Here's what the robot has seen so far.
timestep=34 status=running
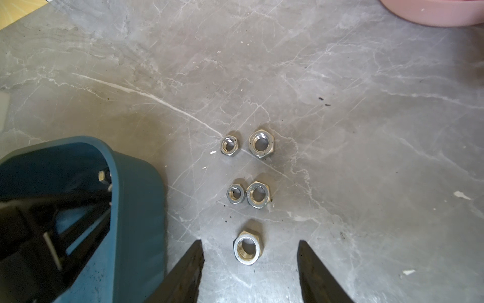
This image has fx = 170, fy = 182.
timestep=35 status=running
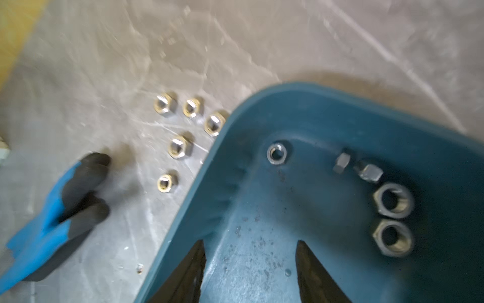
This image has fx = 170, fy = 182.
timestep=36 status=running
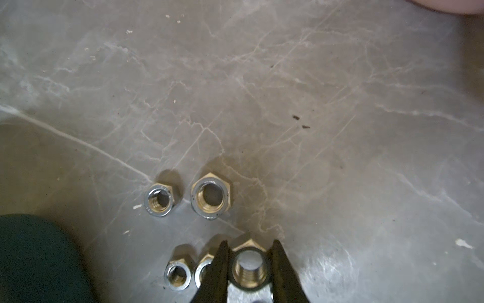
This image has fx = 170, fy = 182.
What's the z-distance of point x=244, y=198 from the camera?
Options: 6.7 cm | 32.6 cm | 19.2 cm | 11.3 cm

11.3 cm

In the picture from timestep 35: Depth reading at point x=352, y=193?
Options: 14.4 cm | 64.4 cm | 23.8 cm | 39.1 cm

14.4 cm

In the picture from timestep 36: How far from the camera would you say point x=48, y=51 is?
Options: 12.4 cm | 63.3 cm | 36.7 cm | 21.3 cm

12.4 cm

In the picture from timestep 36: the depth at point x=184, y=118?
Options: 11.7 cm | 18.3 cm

11.7 cm

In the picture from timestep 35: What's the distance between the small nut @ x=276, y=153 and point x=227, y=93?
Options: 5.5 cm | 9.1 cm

9.1 cm

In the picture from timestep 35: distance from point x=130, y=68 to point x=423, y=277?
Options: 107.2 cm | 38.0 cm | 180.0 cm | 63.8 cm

38.0 cm

